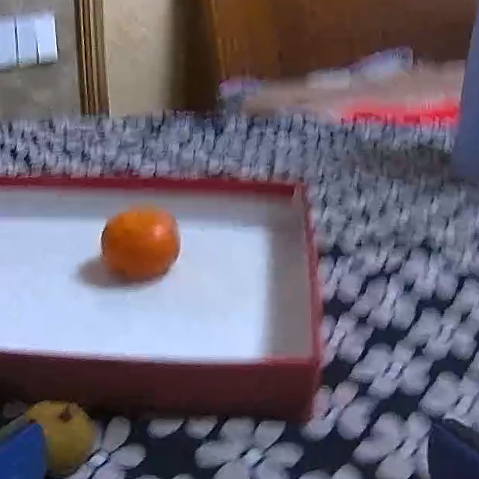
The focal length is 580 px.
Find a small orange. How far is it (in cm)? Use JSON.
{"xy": [139, 240], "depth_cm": 31.3}
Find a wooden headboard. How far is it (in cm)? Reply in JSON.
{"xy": [274, 8], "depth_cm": 132.7}
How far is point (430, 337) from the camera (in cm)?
28.4
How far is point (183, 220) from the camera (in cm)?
39.0
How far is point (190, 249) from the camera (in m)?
0.360
